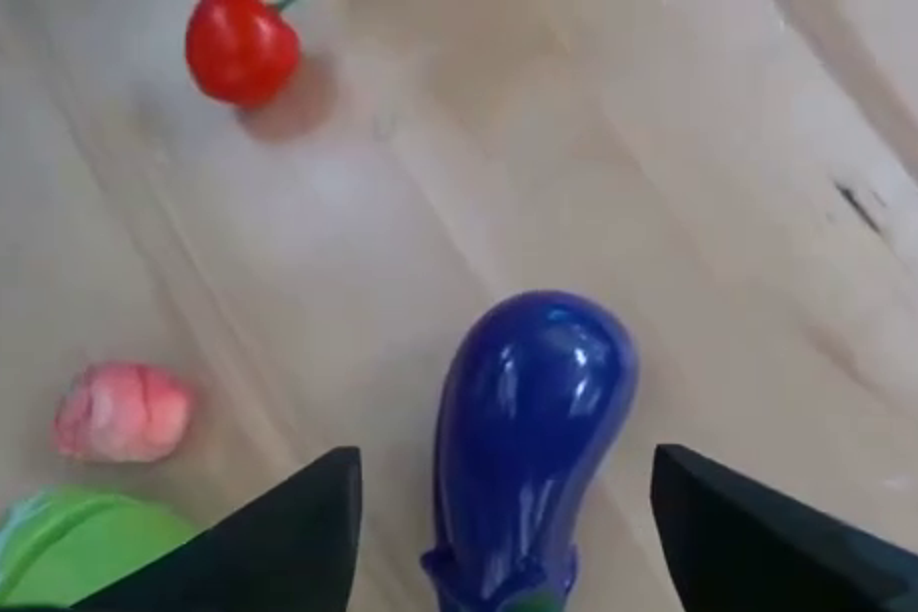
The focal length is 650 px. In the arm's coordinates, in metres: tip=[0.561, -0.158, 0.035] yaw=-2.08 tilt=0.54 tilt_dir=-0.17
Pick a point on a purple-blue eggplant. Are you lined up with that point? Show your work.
Purple-blue eggplant: at (523, 471)
Spot straight below the gripper: (517, 472)
Offset right in the image ≈ 0.001 m
Offset up in the image ≈ 0.000 m
Image right, in the arm's axes = (cos(yaw), sin(yaw)) = (cos(-2.08), sin(-2.08)) = (-0.487, -0.873)
Image up, in the arm's axes = (-sin(yaw), cos(yaw)) = (0.873, -0.487)
Move = offset right · image right + offset up · image up = 0.001 · (-0.487, -0.873) + 0.000 · (0.873, -0.487) = (0.000, -0.001) m
New position = tip + move = (0.561, -0.158) + (0.000, -0.001) = (0.561, -0.159) m
Length of the move = √(0.000² + (-0.001)²) = 0.001 m
Lined up (within 0.02 m)? 0.001 < 0.02, so yes
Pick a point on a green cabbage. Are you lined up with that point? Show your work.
Green cabbage: at (45, 551)
Spot straight below the gripper: (517, 472)
Offset right in the image ≈ -0.085 m
Offset up in the image ≈ -0.014 m
Image right, in the arm's axes = (cos(yaw), sin(yaw)) = (cos(-2.08), sin(-2.08)) = (-0.487, -0.873)
Image up, in the arm's axes = (-sin(yaw), cos(yaw)) = (0.873, -0.487)
Move = offset right · image right + offset up · image up = -0.085 · (-0.487, -0.873) + (-0.014) · (0.873, -0.487) = (0.029, 0.081) m
New position = tip + move = (0.561, -0.158) + (0.029, 0.081) = (0.590, -0.077) m
Length of the move = √(0.029² + 0.081²) = 0.086 m
Lined up (within 0.02 m)? 0.086 ≥ 0.02, so no
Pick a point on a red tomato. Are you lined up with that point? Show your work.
Red tomato: at (245, 51)
Spot straight below the gripper: (517, 472)
Offset right in the image ≈ -0.061 m
Offset up in the image ≈ 0.092 m
Image right, in the arm's axes = (cos(yaw), sin(yaw)) = (cos(-2.08), sin(-2.08)) = (-0.487, -0.873)
Image up, in the arm's axes = (-sin(yaw), cos(yaw)) = (0.873, -0.487)
Move = offset right · image right + offset up · image up = -0.061 · (-0.487, -0.873) + 0.092 · (0.873, -0.487) = (0.110, 0.008) m
New position = tip + move = (0.561, -0.158) + (0.110, 0.008) = (0.671, -0.150) m
Length of the move = √(0.110² + 0.008²) = 0.110 m
Lined up (within 0.02 m)? 0.110 ≥ 0.02, so no
